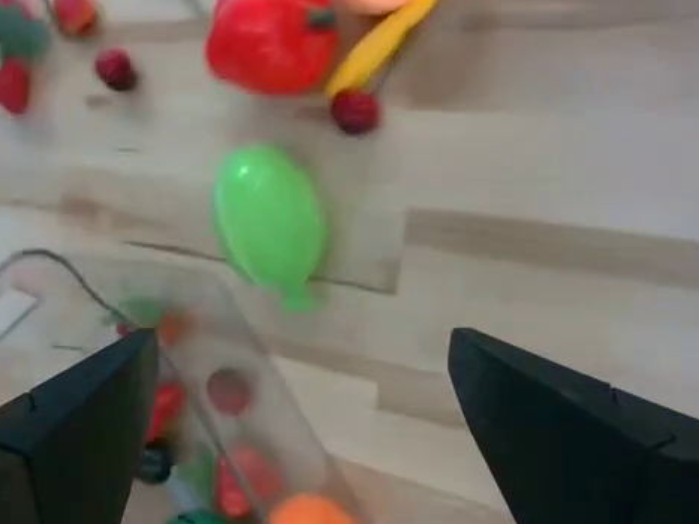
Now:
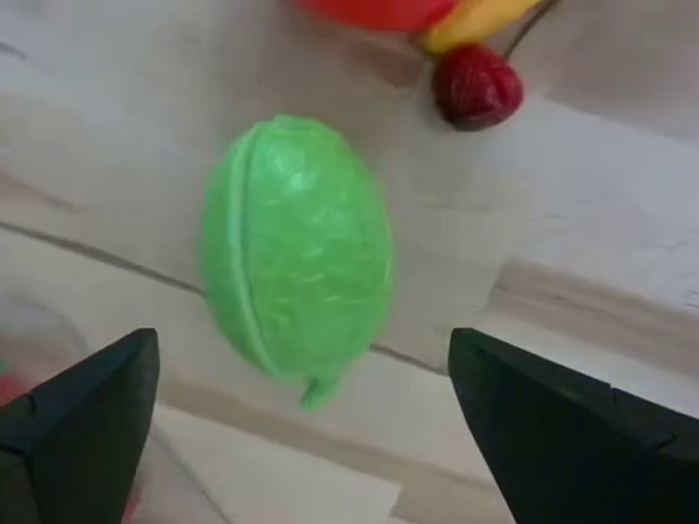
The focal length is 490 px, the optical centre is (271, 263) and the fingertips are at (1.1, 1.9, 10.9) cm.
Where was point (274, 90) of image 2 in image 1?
[256, 139]
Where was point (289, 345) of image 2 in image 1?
[264, 269]
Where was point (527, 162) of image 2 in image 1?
[405, 147]
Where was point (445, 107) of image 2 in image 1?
[341, 127]
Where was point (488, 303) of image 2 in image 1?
[404, 239]
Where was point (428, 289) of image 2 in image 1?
[364, 237]
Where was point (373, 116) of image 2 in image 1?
[308, 140]
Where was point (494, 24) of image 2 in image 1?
[358, 76]
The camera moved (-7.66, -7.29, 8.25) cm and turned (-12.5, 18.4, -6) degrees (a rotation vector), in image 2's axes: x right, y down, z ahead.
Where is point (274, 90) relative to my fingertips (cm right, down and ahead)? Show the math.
In image 1: (256, 139)
Lens distortion: small
Without the rotation = (256, 139) rotated by (12.5, -18.4, 6) degrees = (104, -7)
Disparity in x = 104 - 274 = -170 px
Pixels from centre = 104 - 271 = -167 px
Depth = (focal length * move right - pixels from centre * move ahead) / disparity = (490 * (-7.66) - (-167) * 8.25) / (-170) = (-3753.4 - (-1377.75)) / (-170) = -2375.65 / (-170) = 14.0 cm
Right of the camera = (x - centre x) * depth / focal length = (274 - 271) * 14.0 / 490 = 0.1 cm
Down from the camera = (y - centre y) * depth / focal length = (90 - 263) * 14.0 / 490 = -4.9 cm
Offset = (right, down, depth) - fingertips = (0.1, -4.9, 14.0) - (1.1, 1.9, 10.9) = (-1.0, -6.8, 3.1) cm
Between the fingers? no
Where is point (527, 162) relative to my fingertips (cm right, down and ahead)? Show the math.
In image 1: (405, 147)
Lens distortion: small
Without the rotation = (405, 147) rotated by (12.5, -18.4, 6) degrees = (265, 40)
Disparity in x = 265 - 527 = -262 px
Pixels from centre = 265 - 271 = -6 px
Depth = (focal length * move right - pixels from centre * move ahead) / disparity = (490 * (-7.66) - (-6) * 8.25) / (-262) = (-3753.4 - (-49.5)) / (-262) = -3703.9 / (-262) = 14.1 cm
Right of the camera = (x - centre x) * depth / focal length = (527 - 271) * 14.1 / 490 = 7.4 cm
Down from the camera = (y - centre y) * depth / focal length = (162 - 263) * 14.1 / 490 = -2.9 cm
Offset = (right, down, depth) - fingertips = (7.4, -2.9, 14.1) - (1.1, 1.9, 10.9) = (6.3, -4.8, 3.2) cm
Between the fingers? no
